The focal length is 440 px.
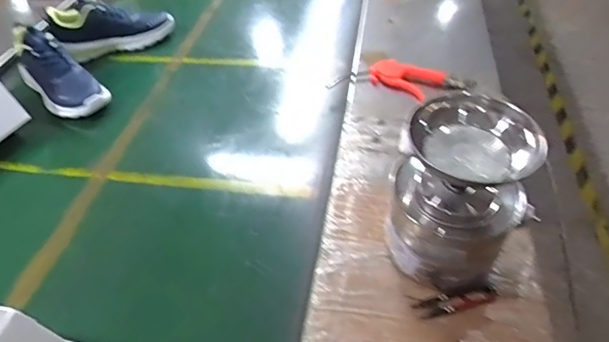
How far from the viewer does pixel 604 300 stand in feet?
4.157

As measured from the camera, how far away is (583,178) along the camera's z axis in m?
1.668

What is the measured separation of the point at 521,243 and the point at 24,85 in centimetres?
102.7

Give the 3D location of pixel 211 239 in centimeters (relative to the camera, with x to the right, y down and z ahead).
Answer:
(-13.3, 9.7, 63.3)

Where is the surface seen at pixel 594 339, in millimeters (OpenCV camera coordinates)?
(780, 453, 1191)

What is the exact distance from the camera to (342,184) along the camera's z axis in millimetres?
663

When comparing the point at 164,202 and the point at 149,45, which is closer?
the point at 164,202

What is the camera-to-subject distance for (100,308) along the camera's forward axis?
0.568 m

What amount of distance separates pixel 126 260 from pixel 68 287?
7.6cm

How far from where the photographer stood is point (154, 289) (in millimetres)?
591

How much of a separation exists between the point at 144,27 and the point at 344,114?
0.556 metres

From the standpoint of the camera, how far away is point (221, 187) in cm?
69.1

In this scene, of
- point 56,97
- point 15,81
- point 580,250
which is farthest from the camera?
point 580,250

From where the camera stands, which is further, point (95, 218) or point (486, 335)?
point (95, 218)

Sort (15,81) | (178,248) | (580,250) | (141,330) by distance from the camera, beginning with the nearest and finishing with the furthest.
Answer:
(141,330), (178,248), (15,81), (580,250)

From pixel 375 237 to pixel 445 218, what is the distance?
13.4cm

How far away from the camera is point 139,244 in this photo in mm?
628

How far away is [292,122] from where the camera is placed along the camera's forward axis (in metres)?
2.040

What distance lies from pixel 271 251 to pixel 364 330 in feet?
0.566

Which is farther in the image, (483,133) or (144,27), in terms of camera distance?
(144,27)

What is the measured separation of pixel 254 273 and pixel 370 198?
0.195 metres

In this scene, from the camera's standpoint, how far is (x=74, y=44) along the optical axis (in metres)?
1.004

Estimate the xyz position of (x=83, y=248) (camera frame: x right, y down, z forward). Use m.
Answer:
(-0.307, 0.108, 0.618)
